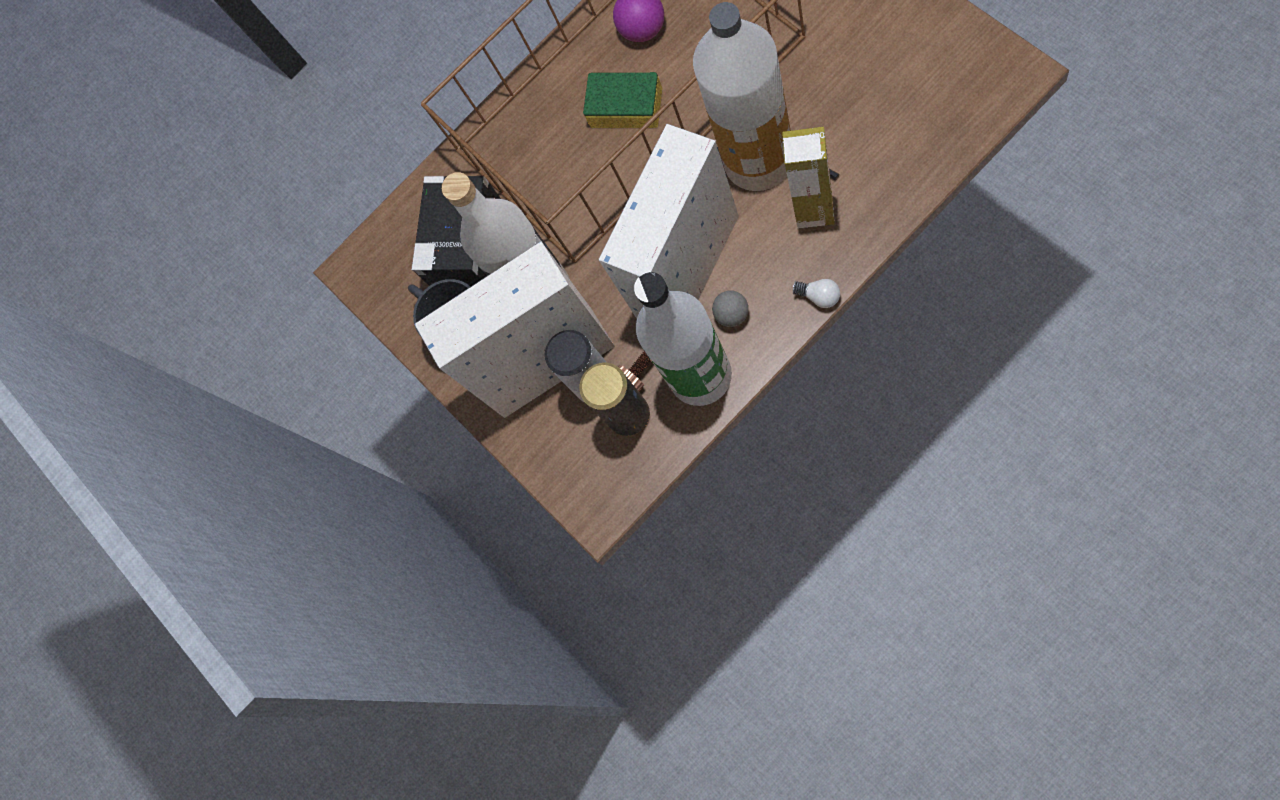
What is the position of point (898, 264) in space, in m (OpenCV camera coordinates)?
(0.495, -0.259, 2.243)

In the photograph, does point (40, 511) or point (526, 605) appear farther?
point (40, 511)

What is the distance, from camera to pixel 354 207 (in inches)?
99.41

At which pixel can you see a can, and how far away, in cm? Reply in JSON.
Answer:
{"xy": [571, 358], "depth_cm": 128.2}

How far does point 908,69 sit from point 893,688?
3.621 ft

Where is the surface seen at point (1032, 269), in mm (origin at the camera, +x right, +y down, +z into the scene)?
(732, -244, 2187)

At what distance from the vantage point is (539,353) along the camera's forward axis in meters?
1.320

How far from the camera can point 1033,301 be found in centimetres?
217.1

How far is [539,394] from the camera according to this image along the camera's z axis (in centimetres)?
142.0

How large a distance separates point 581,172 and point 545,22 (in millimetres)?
1189

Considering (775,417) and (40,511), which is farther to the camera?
(40,511)

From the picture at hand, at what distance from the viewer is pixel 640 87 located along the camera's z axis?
1.459 m

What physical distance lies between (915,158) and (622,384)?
46.3 cm

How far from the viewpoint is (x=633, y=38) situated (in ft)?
4.876

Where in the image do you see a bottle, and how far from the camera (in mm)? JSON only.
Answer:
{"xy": [681, 342], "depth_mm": 1183}

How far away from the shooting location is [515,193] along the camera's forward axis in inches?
53.42

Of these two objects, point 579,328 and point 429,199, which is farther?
point 429,199

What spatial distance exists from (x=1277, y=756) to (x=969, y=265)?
980 mm

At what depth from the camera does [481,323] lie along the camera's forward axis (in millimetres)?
1222
